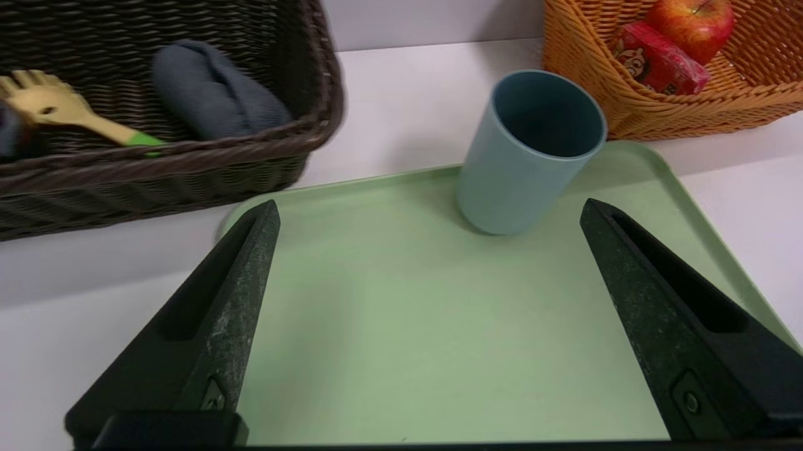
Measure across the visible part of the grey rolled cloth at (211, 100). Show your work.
True size ≈ 5.6 cm
Edge pixels: (191, 126), (238, 69)
Size in pixels = √((238 - 191)² + (126 - 69)²) = 74 px
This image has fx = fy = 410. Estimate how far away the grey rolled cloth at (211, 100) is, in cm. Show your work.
Distance from the camera = focal length × true size / size in pixels = 410 × 5.6 / 74 = 31.0 cm
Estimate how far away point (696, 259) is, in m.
0.327
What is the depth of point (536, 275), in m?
0.302
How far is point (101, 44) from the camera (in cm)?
31.2
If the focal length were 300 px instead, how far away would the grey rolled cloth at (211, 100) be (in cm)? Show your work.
Distance from the camera = focal length × true size / size in pixels = 300 × 5.6 / 74 = 22.7 cm
